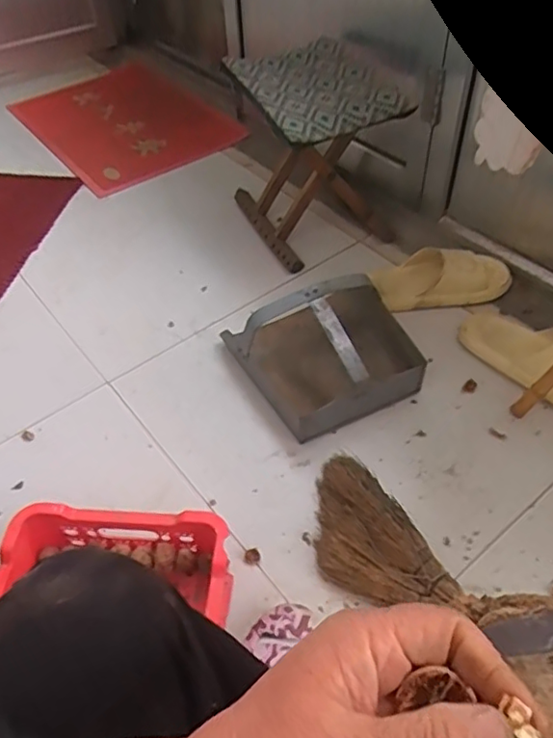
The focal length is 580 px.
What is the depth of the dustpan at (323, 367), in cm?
96.5
